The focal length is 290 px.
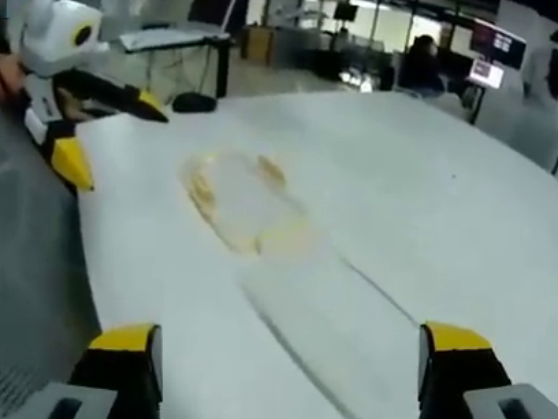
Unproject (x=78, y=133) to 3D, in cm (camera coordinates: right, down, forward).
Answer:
(-38.6, -13.8, 44.5)

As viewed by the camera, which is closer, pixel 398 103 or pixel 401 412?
pixel 401 412

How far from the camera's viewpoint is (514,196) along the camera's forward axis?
47.7 cm

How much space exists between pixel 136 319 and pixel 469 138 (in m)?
0.941

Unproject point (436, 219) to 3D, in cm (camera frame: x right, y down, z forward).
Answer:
(22.5, 1.8, 37.0)

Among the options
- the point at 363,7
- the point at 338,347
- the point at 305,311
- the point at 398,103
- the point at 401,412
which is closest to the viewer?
the point at 401,412

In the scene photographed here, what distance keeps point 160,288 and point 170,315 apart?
0.098 ft

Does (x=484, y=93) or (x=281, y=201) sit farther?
(x=484, y=93)

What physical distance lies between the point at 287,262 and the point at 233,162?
199 mm

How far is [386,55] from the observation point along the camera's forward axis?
13.175 feet

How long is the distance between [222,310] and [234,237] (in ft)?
0.290

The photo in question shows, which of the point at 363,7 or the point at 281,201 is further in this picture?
the point at 363,7

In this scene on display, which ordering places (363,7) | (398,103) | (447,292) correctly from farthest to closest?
1. (363,7)
2. (398,103)
3. (447,292)

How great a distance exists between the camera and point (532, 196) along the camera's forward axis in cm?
49.5

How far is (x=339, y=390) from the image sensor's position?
18.2 cm

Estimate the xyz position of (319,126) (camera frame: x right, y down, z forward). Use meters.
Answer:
(0.085, -0.174, 0.590)

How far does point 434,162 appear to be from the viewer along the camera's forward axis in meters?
0.534

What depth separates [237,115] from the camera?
1.911 feet

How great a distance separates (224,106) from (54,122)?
476 mm

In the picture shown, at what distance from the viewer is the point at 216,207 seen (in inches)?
13.10

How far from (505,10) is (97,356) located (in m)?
5.721

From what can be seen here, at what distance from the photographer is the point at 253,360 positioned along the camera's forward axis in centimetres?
19.6

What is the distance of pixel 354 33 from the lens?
451.5cm
